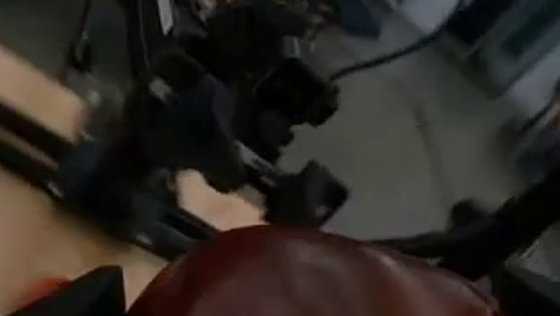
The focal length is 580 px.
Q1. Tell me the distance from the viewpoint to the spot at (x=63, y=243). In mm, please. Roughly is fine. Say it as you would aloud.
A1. five hundred ninety-six millimetres

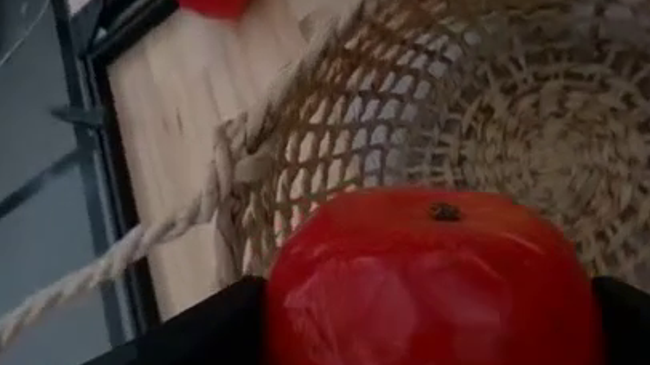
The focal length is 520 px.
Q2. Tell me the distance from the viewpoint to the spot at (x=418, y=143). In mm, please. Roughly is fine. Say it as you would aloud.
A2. four hundred twenty millimetres

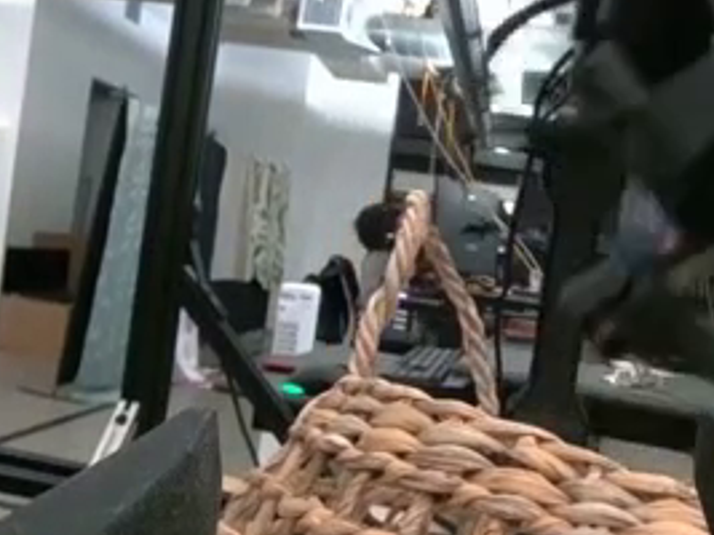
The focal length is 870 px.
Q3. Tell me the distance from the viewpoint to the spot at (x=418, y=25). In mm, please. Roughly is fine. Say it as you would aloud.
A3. five thousand four hundred eighty-seven millimetres

